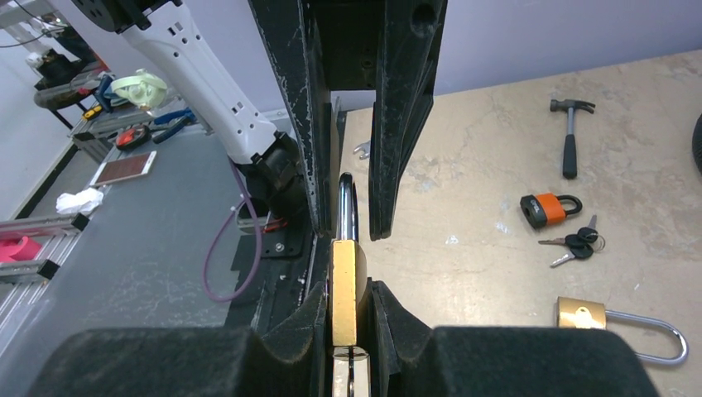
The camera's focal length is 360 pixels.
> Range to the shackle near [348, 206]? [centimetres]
12.8 cm
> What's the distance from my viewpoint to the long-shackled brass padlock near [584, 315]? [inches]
15.2 in
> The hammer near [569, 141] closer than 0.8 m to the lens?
yep
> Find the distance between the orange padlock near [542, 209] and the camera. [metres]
0.470 m
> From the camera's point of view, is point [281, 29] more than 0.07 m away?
yep
